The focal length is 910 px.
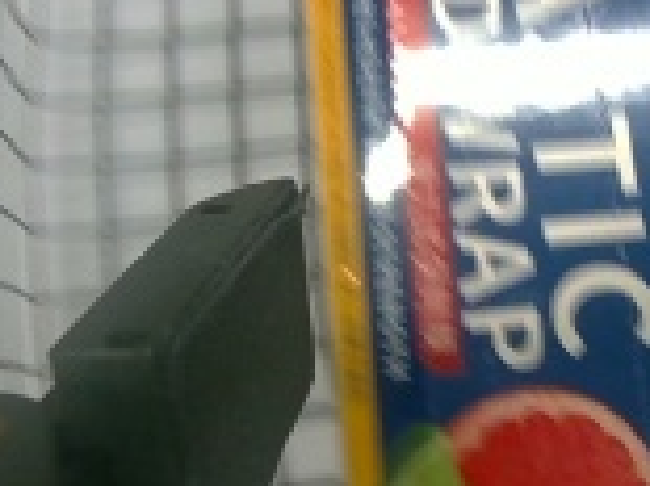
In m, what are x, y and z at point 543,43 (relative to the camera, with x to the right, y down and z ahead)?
(0.030, -0.027, 0.123)

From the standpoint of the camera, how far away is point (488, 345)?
11.4cm

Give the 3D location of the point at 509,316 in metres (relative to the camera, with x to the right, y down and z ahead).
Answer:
(0.024, 0.009, 0.115)

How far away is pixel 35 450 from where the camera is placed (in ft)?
0.241

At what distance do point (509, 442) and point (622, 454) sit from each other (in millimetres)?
14

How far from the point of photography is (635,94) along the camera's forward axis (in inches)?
4.69

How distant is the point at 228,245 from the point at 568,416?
48 millimetres

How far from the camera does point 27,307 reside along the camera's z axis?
19.2cm

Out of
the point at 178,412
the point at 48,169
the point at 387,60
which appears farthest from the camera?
the point at 48,169

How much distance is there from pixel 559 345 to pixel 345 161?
3.7 cm

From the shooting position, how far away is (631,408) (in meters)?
0.110

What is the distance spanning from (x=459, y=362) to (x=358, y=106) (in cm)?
3.7

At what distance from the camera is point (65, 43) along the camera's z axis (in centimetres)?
20.3

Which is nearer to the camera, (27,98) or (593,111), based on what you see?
(593,111)

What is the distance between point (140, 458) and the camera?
0.078 m

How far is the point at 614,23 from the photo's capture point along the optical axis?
12.2 cm

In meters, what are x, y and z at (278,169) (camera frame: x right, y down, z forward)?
(-0.008, -0.014, 0.187)

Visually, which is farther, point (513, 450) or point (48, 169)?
point (48, 169)

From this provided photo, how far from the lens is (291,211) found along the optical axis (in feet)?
0.334

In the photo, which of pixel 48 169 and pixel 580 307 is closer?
pixel 580 307

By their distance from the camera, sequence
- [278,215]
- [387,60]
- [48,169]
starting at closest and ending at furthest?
[278,215] → [387,60] → [48,169]

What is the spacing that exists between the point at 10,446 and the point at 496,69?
3.05 inches

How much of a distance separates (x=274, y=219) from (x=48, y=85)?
118 millimetres
